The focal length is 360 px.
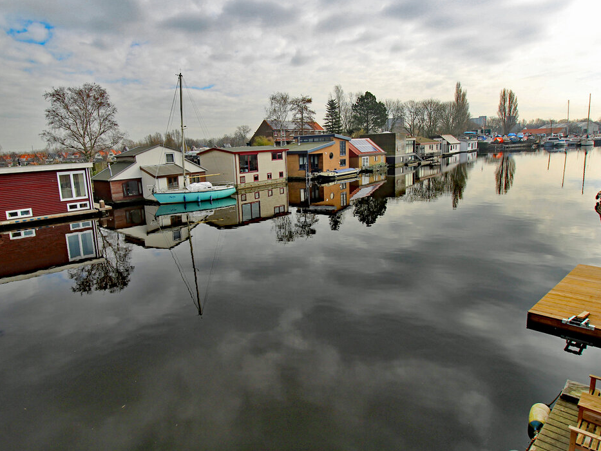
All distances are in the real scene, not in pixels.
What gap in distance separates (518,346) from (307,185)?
3301 centimetres

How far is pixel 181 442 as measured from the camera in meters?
5.74

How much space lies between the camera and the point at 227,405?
6.54 meters

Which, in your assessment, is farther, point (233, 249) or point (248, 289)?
point (233, 249)

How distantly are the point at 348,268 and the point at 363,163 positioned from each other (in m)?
42.9

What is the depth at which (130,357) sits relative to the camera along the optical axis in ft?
26.3

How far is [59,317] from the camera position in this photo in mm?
10012

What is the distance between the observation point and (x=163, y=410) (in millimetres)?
6408

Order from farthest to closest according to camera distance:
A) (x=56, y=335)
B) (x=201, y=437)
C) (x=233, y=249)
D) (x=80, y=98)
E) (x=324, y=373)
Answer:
(x=80, y=98) > (x=233, y=249) > (x=56, y=335) > (x=324, y=373) > (x=201, y=437)

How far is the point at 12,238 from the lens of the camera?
18729mm

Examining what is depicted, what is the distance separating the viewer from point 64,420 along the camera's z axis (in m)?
6.14

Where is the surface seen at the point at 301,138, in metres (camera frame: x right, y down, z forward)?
(-0.07, -12.84, 52.88)

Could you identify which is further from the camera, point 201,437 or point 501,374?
point 501,374

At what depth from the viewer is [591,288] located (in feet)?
35.9

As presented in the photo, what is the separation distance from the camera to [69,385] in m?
7.06

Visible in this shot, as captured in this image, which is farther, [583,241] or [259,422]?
[583,241]

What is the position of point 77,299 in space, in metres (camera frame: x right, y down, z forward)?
(-7.30, 2.43, 11.22)

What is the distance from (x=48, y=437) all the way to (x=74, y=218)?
22231 millimetres

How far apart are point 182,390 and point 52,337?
4.57 m

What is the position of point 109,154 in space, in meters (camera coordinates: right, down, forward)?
(-28.60, -10.55, 51.47)

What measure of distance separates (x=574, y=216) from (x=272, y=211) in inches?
735

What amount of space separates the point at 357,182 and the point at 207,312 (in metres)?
36.2

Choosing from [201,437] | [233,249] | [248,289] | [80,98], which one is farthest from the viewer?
[80,98]
